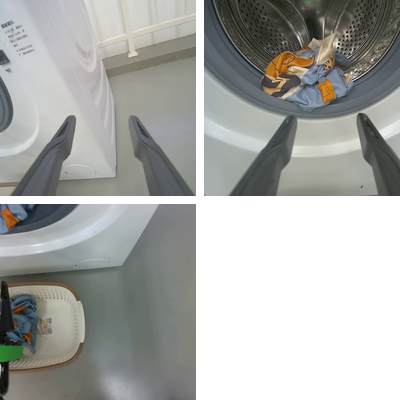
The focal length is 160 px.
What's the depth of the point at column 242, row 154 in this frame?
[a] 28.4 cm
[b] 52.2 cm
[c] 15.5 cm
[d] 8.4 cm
a

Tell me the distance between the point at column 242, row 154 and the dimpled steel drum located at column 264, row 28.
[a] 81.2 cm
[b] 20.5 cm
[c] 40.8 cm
c

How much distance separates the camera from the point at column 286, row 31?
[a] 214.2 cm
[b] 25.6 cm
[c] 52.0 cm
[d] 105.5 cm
c

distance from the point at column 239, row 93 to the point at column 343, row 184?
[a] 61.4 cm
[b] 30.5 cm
b

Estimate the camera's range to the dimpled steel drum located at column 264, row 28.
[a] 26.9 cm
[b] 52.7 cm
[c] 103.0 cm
b

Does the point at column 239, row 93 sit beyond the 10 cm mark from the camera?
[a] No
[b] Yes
b

